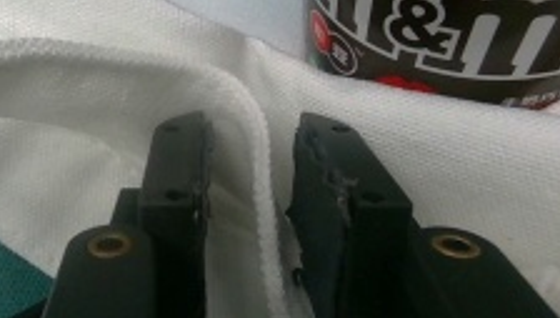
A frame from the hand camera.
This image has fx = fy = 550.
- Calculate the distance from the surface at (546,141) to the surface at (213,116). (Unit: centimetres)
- Around 5.0 cm.
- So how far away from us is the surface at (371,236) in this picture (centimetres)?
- Around 7.2 cm.
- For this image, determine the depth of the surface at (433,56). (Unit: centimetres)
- Around 9.7 cm.
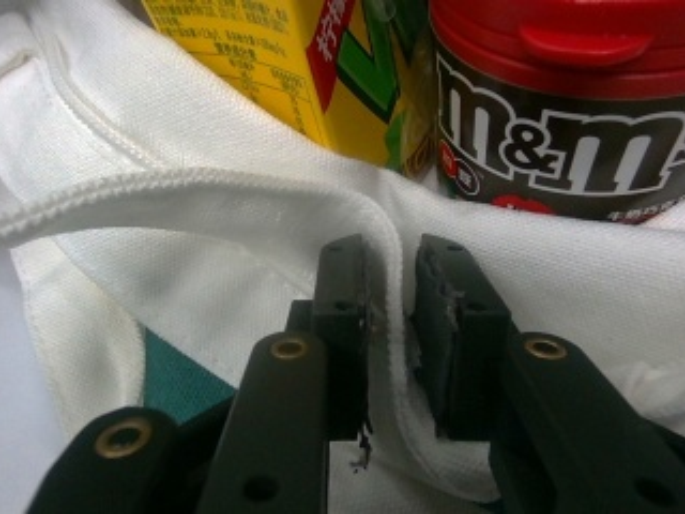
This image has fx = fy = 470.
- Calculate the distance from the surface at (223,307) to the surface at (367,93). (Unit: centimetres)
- Around 5.5 cm.
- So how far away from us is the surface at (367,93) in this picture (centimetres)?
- Around 10.0 cm.
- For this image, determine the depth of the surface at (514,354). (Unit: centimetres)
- Around 6.4 cm.
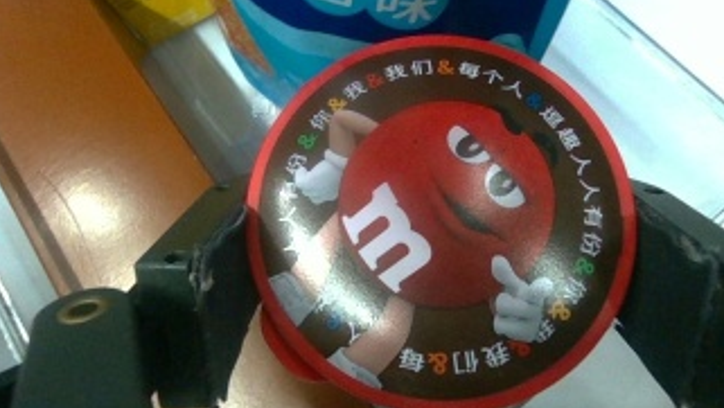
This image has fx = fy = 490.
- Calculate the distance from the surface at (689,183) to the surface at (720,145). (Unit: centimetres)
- Around 2.1 cm.
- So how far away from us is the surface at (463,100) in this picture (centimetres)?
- Around 8.6 cm.
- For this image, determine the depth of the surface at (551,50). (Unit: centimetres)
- Around 20.0 cm.
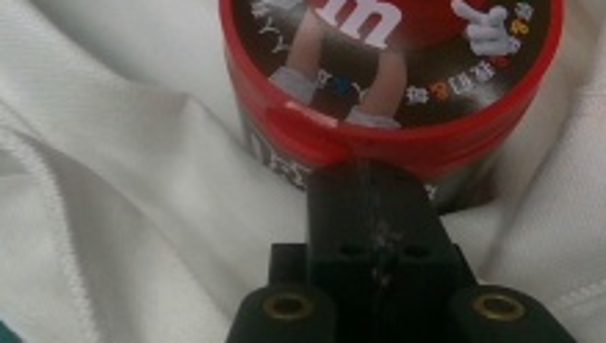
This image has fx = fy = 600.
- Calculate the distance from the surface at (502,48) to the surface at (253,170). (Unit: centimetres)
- Around 5.4 cm.
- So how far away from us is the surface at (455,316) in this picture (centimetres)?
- Around 7.2 cm.
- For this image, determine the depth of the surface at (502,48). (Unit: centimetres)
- Around 10.6 cm.
